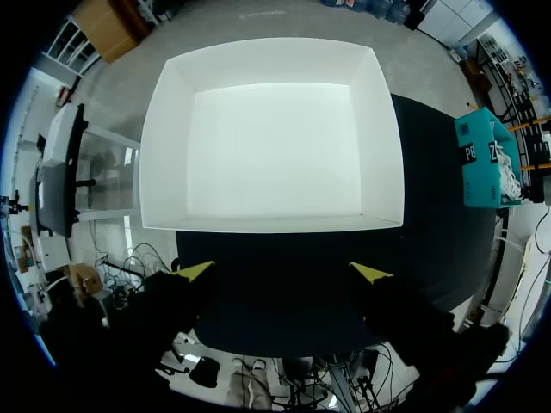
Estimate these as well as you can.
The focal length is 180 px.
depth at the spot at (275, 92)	34.2 centimetres
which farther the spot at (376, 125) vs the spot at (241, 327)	The spot at (241, 327)
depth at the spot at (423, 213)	34.8 centimetres
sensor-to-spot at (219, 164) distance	34.8 centimetres
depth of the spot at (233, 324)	36.2 centimetres
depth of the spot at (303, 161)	34.6 centimetres
